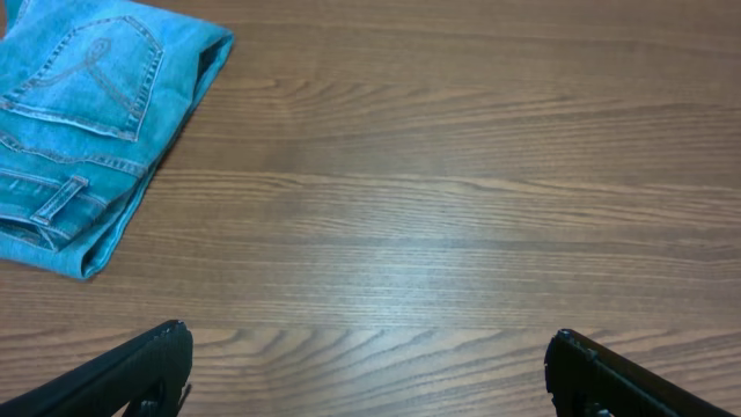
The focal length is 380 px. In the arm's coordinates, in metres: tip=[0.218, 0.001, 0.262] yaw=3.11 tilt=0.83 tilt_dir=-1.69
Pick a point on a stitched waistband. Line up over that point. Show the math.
Stitched waistband: at (48, 209)
Where the gripper would land: (341, 350)
Error right in the image: about -0.244 m
Error up in the image: about 0.104 m
Image right, in the arm's axes = (cos(yaw), sin(yaw)) = (cos(3.11), sin(3.11)) = (-1.000, 0.032)
Image up, in the arm's axes = (-sin(yaw), cos(yaw)) = (-0.032, -1.000)
Move = error right * image right + error up * image up = -0.244 * (-1.000, 0.032) + 0.104 * (-0.032, -1.000) = (0.241, -0.112) m
New position = tip + move = (0.218, 0.001) + (0.241, -0.112) = (0.459, -0.111) m
Length of the move = sqrt(0.241^2 + (-0.112)^2) = 0.266 m
Lined up before the move (within 0.02 m)? 0.266 >= 0.02, so no
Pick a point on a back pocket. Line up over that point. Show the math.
Back pocket: at (88, 90)
Where the gripper would land: (341, 350)
Error right in the image: about -0.255 m
Error up in the image: about 0.233 m
Image right, in the arm's axes = (cos(yaw), sin(yaw)) = (cos(3.11), sin(3.11)) = (-1.000, 0.032)
Image up, in the arm's axes = (-sin(yaw), cos(yaw)) = (-0.032, -1.000)
Move = error right * image right + error up * image up = -0.255 * (-1.000, 0.032) + 0.233 * (-0.032, -1.000) = (0.248, -0.241) m
New position = tip + move = (0.218, 0.001) + (0.248, -0.241) = (0.466, -0.240) m
Length of the move = sqrt(0.248^2 + (-0.241)^2) = 0.346 m
Lined up before the move (within 0.02 m)? 0.346 >= 0.02, so no
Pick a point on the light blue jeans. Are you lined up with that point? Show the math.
Light blue jeans: at (111, 63)
Where the gripper would land: (341, 350)
Error right in the image: about -0.241 m
Error up in the image: about 0.266 m
Image right, in the arm's axes = (cos(yaw), sin(yaw)) = (cos(3.11), sin(3.11)) = (-1.000, 0.032)
Image up, in the arm's axes = (-sin(yaw), cos(yaw)) = (-0.032, -1.000)
Move = error right * image right + error up * image up = -0.241 * (-1.000, 0.032) + 0.266 * (-0.032, -1.000) = (0.232, -0.274) m
New position = tip + move = (0.218, 0.001) + (0.232, -0.274) = (0.450, -0.273) m
Length of the move = sqrt(0.232^2 + (-0.274)^2) = 0.359 m
Lined up (within 0.02 m)? 0.359 >= 0.02, so no
